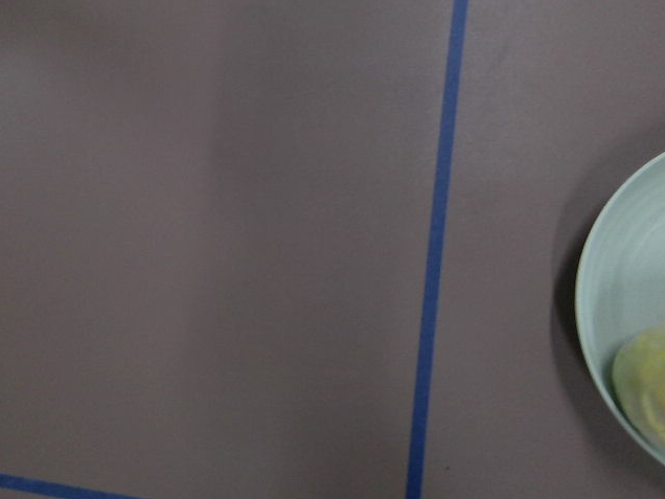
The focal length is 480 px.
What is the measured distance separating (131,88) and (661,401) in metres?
0.404

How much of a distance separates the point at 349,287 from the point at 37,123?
0.900 ft

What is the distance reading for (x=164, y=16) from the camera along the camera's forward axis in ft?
1.220

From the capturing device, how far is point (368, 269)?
13.39 inches

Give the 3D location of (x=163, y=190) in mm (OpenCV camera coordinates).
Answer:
(-126, -44, 360)

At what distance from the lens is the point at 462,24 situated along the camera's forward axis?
1.146 feet

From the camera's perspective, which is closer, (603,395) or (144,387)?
(603,395)

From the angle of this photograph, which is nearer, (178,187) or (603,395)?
(603,395)

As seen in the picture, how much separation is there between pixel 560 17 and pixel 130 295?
0.371 metres

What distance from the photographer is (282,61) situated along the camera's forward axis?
360 mm

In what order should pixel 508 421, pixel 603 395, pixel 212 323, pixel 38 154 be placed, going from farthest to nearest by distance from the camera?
1. pixel 38 154
2. pixel 212 323
3. pixel 508 421
4. pixel 603 395

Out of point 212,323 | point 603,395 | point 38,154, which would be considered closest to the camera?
point 603,395

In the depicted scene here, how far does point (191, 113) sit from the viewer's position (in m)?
0.363

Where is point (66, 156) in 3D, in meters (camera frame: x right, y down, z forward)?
(-0.204, -0.071, 0.369)

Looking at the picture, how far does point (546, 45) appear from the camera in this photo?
342 mm

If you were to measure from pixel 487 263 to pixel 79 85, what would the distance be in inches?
13.20

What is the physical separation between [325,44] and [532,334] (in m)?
0.254

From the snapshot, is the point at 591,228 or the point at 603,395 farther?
the point at 591,228

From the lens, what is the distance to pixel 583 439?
1.037ft

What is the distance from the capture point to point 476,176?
33.8 cm

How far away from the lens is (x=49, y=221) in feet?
1.201

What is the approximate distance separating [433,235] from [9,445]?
13.59 inches

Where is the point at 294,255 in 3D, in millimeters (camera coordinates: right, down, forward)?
(-27, 4, 346)
